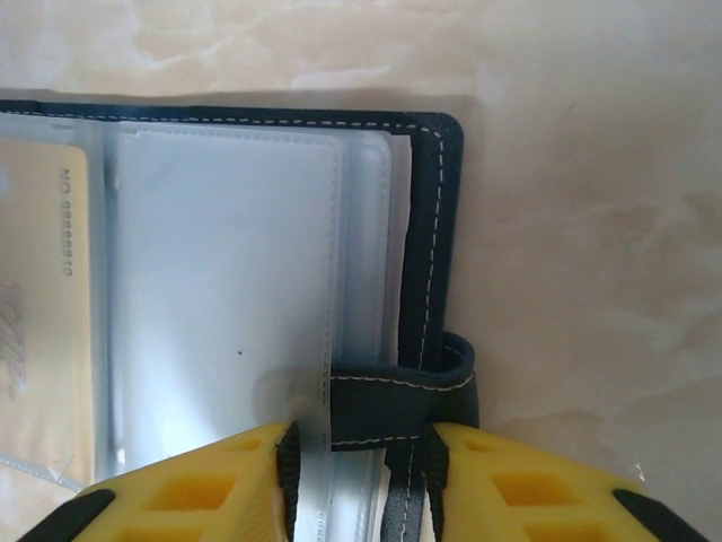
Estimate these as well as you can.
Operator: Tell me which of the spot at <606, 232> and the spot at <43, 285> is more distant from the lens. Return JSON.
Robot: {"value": "spot at <43, 285>"}
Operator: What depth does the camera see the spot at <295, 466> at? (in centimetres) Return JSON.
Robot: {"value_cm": 8.9}
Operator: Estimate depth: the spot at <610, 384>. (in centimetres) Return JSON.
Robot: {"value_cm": 8.4}
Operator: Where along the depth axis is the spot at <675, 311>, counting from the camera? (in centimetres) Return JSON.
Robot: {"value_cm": 7.9}
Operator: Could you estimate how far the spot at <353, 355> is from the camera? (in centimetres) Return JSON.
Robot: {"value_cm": 8.7}
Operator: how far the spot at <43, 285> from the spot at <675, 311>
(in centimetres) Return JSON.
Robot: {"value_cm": 13.6}
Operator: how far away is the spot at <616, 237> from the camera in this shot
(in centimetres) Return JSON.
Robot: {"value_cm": 8.0}
